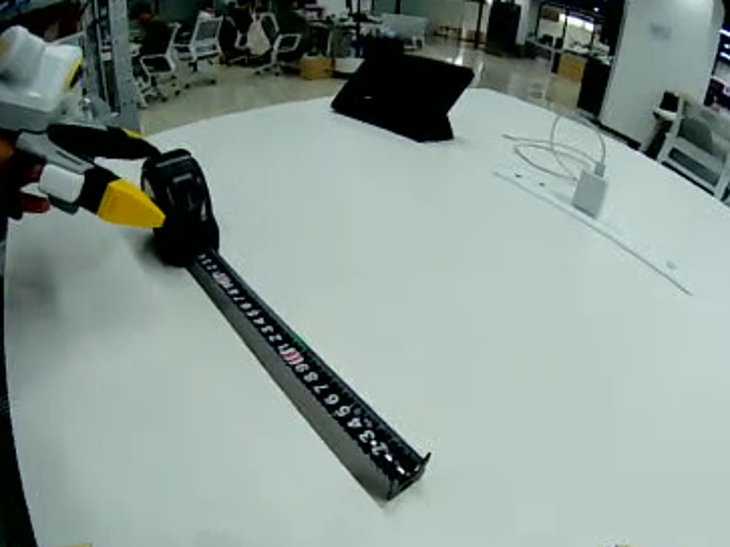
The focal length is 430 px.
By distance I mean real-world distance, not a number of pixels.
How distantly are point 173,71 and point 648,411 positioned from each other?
4.819 meters

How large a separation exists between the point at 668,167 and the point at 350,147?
2.828 m

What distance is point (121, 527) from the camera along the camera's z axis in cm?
15.8

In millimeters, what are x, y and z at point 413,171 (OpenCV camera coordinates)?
(61, -129, 526)

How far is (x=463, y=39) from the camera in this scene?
5.667 metres

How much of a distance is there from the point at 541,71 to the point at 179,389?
674.0cm

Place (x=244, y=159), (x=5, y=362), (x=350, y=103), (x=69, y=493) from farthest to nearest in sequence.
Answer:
1. (x=350, y=103)
2. (x=244, y=159)
3. (x=5, y=362)
4. (x=69, y=493)

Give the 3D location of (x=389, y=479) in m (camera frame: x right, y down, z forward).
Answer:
(0.012, 0.096, 0.184)

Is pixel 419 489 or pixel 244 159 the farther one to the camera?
pixel 244 159

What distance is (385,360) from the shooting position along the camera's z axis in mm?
266

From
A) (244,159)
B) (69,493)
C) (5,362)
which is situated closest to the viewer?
(69,493)

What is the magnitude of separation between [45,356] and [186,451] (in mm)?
149

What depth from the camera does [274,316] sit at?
27.6cm

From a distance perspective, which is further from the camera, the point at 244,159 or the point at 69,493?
the point at 244,159

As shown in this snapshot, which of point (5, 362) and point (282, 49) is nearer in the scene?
point (5, 362)

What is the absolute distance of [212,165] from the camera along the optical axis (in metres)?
0.518

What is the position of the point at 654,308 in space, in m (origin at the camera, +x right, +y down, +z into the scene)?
(0.283, 0.020, 0.348)

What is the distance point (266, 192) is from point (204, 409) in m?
0.285

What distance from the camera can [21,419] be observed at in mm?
199

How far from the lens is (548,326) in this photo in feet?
1.009

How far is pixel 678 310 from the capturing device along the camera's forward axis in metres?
0.353

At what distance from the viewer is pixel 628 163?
0.763 metres

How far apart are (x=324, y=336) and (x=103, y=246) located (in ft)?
0.827
